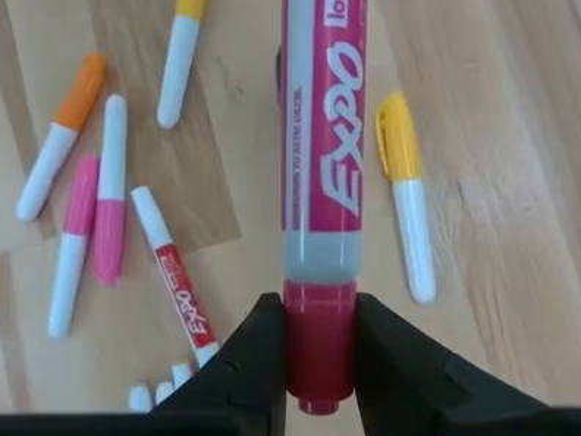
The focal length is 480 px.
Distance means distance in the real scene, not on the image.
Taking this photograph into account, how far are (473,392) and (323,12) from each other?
7.2 cm

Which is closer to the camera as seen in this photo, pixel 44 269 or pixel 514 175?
pixel 514 175

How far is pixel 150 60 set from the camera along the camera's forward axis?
0.230 m

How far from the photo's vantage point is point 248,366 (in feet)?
0.230

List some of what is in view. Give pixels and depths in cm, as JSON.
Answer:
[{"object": "big pink pen", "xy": [323, 124], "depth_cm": 9.4}]

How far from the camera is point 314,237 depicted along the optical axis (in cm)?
9.4

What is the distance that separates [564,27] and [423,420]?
0.664 feet

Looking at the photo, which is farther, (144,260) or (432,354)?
(144,260)

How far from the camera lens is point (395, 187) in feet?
0.669

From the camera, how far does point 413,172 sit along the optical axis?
200 millimetres

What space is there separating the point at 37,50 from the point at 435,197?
0.685 ft

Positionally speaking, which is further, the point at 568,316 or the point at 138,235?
the point at 138,235

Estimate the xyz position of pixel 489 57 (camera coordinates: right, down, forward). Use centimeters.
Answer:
(8.5, -6.8, 20.8)

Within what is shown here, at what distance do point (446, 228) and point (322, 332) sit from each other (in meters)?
0.128

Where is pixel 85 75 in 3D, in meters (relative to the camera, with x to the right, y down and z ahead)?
(-0.099, -0.068, 0.226)

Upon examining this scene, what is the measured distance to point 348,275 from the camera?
0.316ft

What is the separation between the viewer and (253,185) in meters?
0.218

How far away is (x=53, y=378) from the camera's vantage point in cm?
22.4
